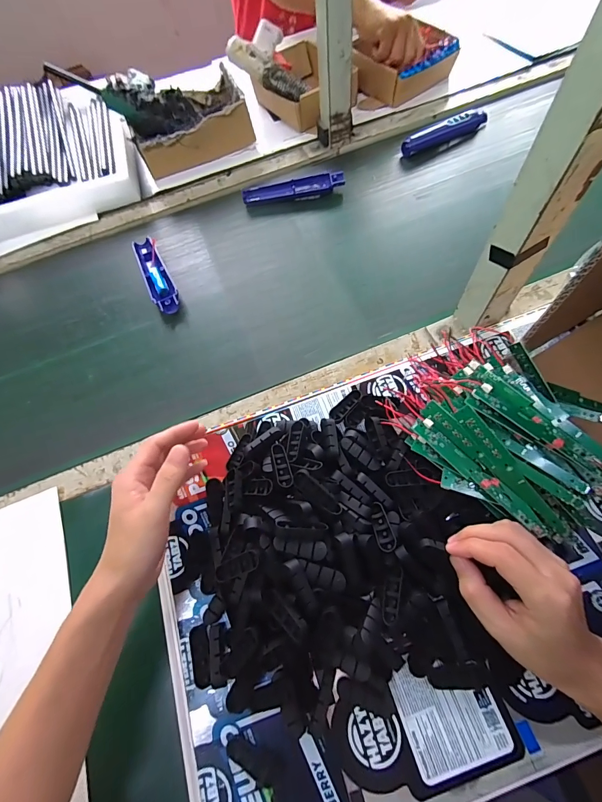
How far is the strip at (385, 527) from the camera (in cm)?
34.3
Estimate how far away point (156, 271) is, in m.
0.543
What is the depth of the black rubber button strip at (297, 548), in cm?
32.1
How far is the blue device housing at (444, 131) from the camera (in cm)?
64.4
